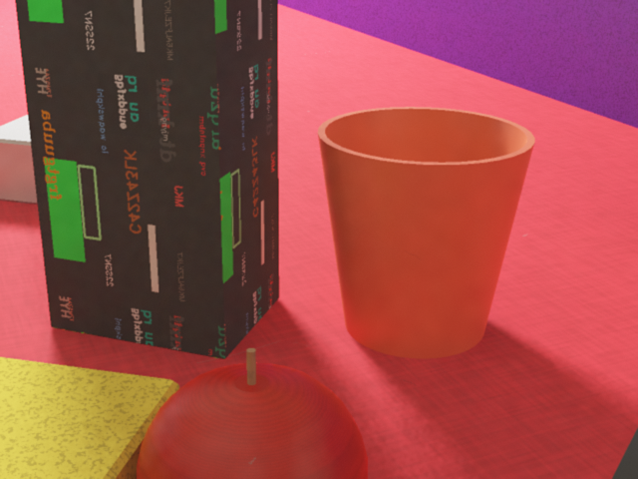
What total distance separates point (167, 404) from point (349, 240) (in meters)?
0.141

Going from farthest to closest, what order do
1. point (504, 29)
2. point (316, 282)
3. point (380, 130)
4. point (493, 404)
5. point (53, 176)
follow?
point (504, 29) → point (316, 282) → point (380, 130) → point (53, 176) → point (493, 404)

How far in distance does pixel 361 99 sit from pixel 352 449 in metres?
0.609

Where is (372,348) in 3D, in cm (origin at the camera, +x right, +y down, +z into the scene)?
(2.3, 4.7, 39.6)

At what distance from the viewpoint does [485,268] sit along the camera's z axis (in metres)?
0.377

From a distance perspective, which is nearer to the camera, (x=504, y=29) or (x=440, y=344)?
(x=440, y=344)

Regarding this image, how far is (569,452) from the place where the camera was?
1.074 ft

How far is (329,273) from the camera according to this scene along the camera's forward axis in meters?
0.470

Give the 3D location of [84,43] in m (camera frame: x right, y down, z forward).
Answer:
(-0.091, -0.076, 0.354)

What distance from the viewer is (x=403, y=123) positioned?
42.5 cm

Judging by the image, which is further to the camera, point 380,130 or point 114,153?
point 380,130

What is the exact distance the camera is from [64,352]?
0.390 m

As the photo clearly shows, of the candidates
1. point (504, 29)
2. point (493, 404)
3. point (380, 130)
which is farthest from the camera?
point (504, 29)

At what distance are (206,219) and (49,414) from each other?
0.113 m

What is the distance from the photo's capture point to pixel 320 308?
0.432 metres

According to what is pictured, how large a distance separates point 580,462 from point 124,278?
19.6cm

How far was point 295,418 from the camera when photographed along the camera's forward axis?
24.2cm

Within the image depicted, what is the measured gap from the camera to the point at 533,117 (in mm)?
776

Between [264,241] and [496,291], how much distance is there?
4.80 inches

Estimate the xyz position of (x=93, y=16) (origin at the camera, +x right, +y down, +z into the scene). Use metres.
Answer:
(-0.086, -0.085, 0.348)

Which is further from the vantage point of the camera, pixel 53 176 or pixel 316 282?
pixel 316 282

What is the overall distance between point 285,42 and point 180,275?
0.764 metres

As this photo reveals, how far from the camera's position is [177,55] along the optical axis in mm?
343
